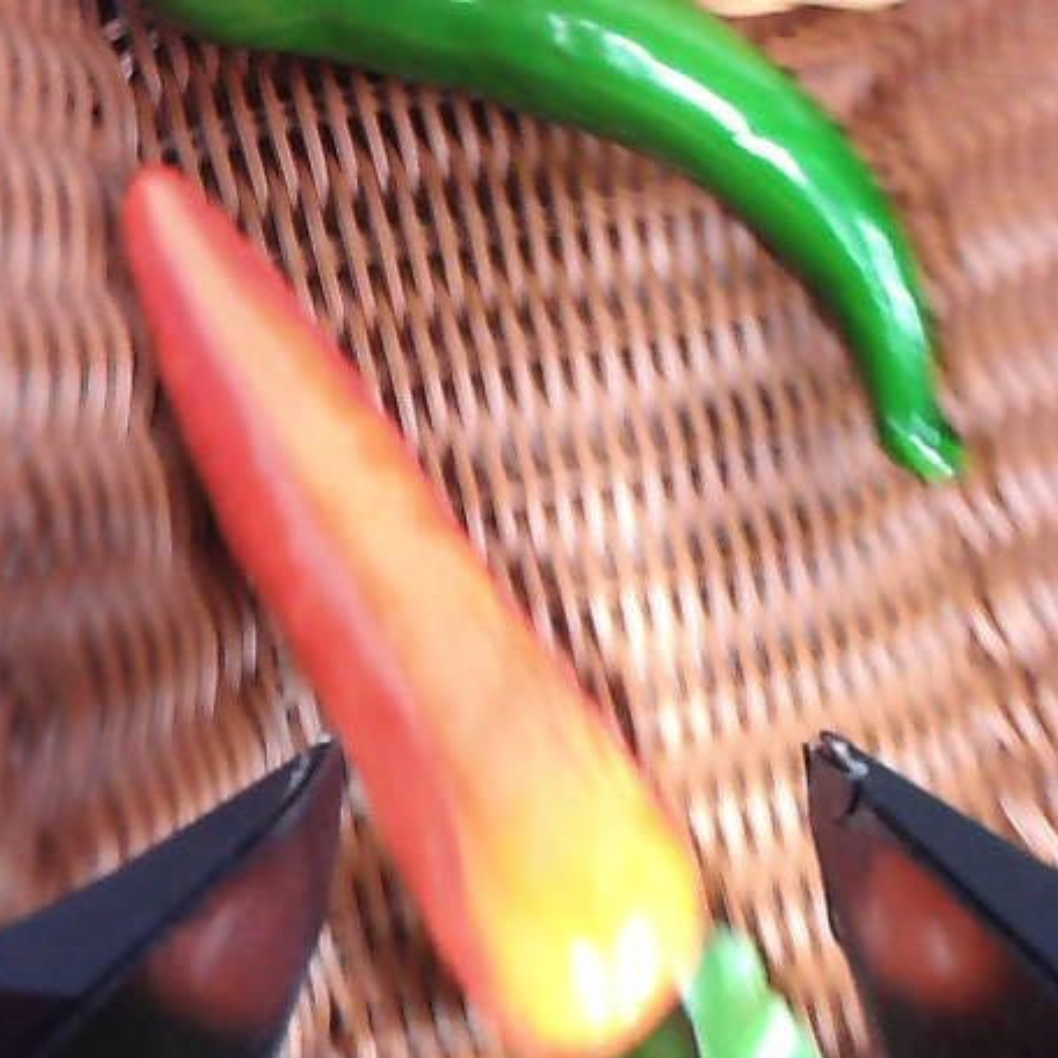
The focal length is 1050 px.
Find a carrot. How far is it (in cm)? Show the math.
Position in the image: (402, 653)
Opposite edges: (125, 197), (648, 1034)
Size in pixels = sqrt((648 - 125)^2 + (1034 - 197)^2) = 987 px
True size ≈ 14.7 cm
Depth = focal length * true size / size in pixels = 1050 * 14.7 / 987 = 15.6 cm
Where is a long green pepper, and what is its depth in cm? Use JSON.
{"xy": [701, 119], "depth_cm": 17.8}
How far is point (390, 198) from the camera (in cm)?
19.4
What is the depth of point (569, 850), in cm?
14.2
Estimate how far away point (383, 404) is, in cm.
19.1
